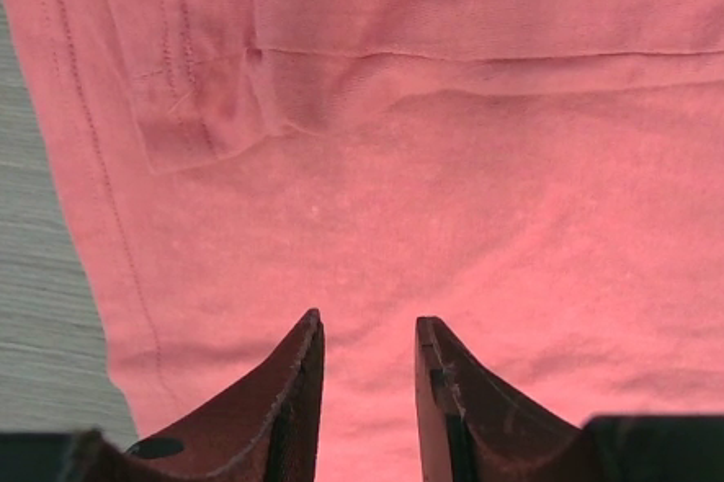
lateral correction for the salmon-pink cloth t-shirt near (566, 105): Right
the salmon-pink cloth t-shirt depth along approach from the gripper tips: 73 mm
